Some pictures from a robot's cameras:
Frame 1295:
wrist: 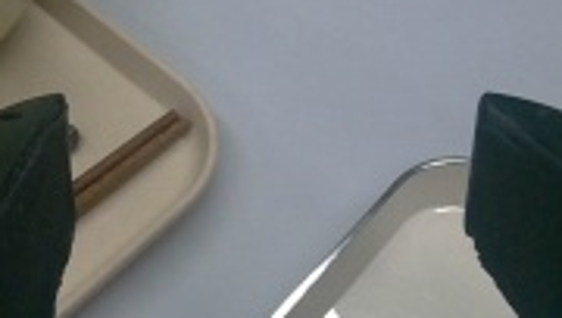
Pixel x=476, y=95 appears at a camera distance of 0.268 m.
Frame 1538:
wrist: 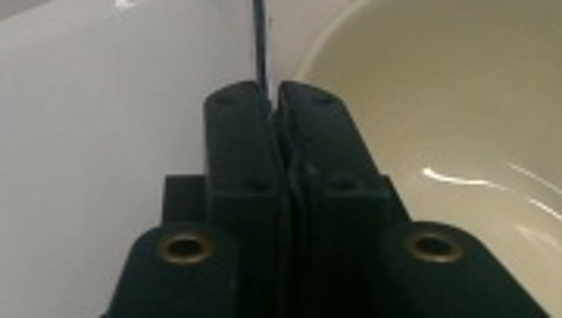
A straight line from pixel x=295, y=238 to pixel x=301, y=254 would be 0.002 m long.
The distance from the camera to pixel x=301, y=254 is 0.082 m.
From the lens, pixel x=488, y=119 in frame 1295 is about 0.096 m away.
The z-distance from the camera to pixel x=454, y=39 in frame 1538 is 0.170 m.
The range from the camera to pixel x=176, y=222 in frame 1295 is 0.219 m.
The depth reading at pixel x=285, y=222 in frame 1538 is 0.080 m.
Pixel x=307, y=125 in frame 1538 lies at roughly 0.093 m from the camera.
